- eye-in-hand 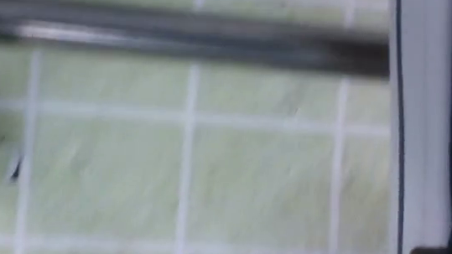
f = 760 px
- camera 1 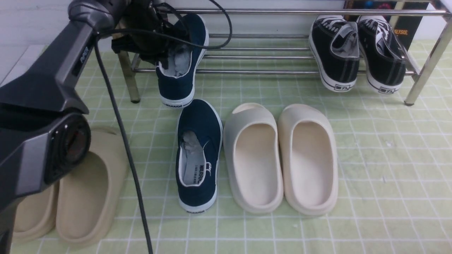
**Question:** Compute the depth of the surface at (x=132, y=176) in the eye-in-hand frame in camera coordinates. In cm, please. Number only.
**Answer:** 23.4

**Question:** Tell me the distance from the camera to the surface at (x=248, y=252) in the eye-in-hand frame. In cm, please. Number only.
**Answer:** 24.1

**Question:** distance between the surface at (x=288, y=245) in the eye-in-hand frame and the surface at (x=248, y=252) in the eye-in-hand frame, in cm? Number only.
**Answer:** 1.3

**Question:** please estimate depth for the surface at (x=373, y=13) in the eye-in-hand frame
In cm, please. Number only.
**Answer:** 25.0

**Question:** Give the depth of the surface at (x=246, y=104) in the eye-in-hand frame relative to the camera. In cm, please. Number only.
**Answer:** 24.1

